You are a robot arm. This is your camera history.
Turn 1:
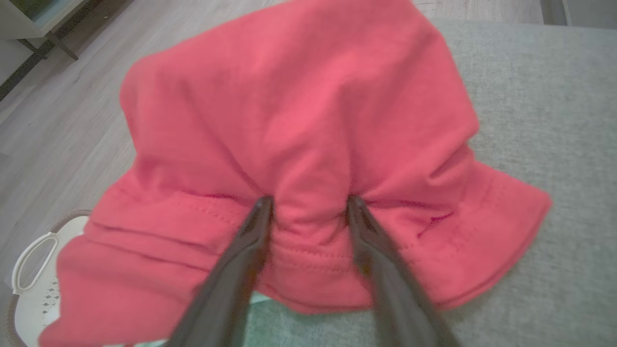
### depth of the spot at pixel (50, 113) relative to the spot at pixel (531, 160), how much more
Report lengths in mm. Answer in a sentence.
The spot at pixel (50, 113) sits deeper in the scene than the spot at pixel (531, 160), by 775 mm.

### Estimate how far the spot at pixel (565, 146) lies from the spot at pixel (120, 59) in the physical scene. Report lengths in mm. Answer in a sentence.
A string stretched from the spot at pixel (120, 59) to the spot at pixel (565, 146) would measure 1338 mm.

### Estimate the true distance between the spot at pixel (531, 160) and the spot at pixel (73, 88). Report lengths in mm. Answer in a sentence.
Taking depth into account, the spot at pixel (531, 160) and the spot at pixel (73, 88) are 1428 mm apart.

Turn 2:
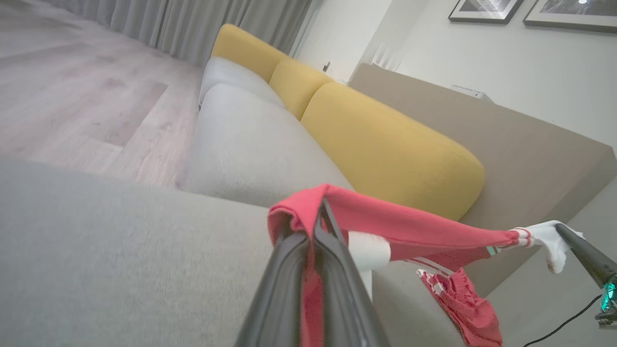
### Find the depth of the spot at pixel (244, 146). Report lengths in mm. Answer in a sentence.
In camera coordinates, the spot at pixel (244, 146) has a depth of 711 mm.

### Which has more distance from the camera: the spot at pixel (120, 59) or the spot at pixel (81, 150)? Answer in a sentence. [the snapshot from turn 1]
Of the spot at pixel (81, 150) and the spot at pixel (120, 59), the camera is farther from the spot at pixel (120, 59).

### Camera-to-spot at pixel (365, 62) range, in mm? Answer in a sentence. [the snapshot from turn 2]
Seen from the camera, the spot at pixel (365, 62) lies at a depth of 1807 mm.

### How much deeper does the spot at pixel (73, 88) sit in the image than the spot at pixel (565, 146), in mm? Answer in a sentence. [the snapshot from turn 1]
The difference in camera distance, the spot at pixel (73, 88) minus the spot at pixel (565, 146), is 823 mm.

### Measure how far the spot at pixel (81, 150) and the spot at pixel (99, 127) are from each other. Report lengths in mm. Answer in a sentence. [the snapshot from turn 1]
Measured in 3D, the distance from the spot at pixel (81, 150) to the spot at pixel (99, 127) is 93 mm.

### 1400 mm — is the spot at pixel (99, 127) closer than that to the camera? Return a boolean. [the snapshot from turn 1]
true

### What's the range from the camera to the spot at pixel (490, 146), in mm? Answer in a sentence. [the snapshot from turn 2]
Measured from the camera, the spot at pixel (490, 146) is 898 mm away.

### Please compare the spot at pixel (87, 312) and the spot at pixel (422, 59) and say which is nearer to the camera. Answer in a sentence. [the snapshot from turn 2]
Of the spot at pixel (422, 59) and the spot at pixel (87, 312), the one nearer the lens is the spot at pixel (87, 312).

